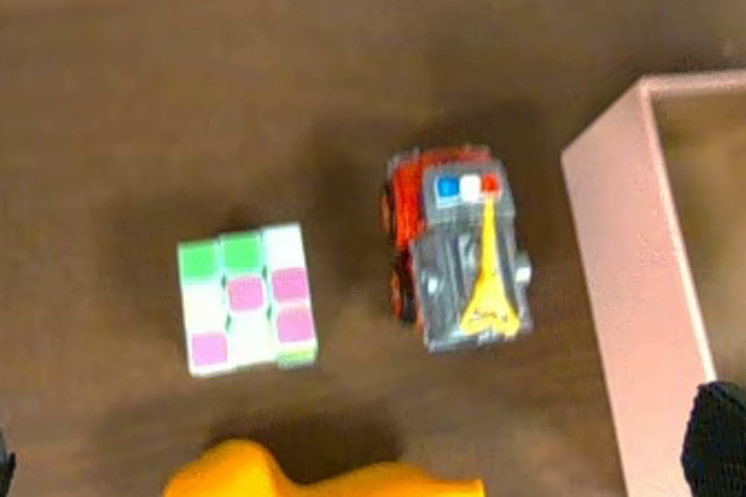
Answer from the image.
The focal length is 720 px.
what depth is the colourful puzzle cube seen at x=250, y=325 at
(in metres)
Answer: 0.316 metres.
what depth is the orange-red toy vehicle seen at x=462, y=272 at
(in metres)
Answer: 0.318 metres.
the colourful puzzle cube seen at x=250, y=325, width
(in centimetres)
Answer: That'd be about 5.4 centimetres.
